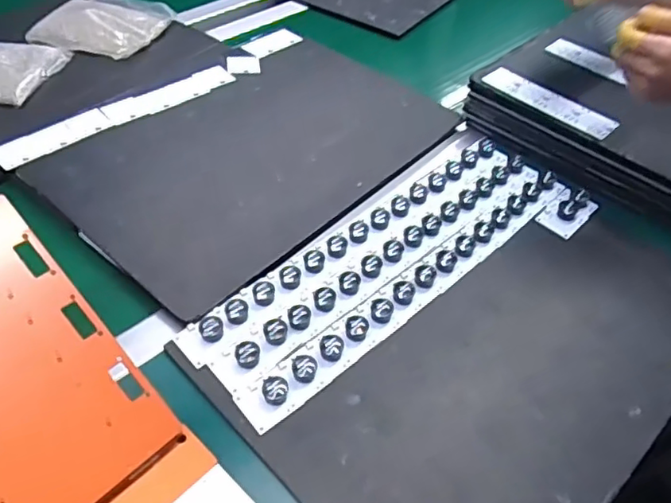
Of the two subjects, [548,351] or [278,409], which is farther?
[548,351]

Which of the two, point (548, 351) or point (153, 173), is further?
point (153, 173)

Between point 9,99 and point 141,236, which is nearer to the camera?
point 141,236

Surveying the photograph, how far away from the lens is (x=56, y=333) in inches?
17.22

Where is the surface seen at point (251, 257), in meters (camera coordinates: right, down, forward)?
(-0.089, 0.006, 0.617)

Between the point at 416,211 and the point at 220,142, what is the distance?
262 millimetres

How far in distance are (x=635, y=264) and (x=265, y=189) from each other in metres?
0.430

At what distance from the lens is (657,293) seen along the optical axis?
2.043 ft

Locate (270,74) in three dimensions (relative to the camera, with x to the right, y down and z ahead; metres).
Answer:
(-0.094, -0.256, 0.846)

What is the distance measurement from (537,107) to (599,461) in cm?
43.4

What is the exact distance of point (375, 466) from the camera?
474 mm

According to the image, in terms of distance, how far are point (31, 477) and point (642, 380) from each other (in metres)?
0.516

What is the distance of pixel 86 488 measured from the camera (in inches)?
16.32

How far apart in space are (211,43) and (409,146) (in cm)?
38.1

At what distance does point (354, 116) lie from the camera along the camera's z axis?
2.621 ft

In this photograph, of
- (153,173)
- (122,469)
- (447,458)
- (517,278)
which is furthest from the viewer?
(153,173)

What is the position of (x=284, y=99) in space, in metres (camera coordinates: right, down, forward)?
(-0.071, -0.212, 0.812)

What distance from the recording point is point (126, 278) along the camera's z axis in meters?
0.593

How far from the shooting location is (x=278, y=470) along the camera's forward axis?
0.477 metres

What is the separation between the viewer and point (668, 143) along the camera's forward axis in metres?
0.641

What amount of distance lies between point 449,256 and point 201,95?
41.3 cm

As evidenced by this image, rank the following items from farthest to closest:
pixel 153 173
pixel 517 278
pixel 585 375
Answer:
pixel 153 173 > pixel 517 278 > pixel 585 375

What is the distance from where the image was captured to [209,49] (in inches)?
35.13
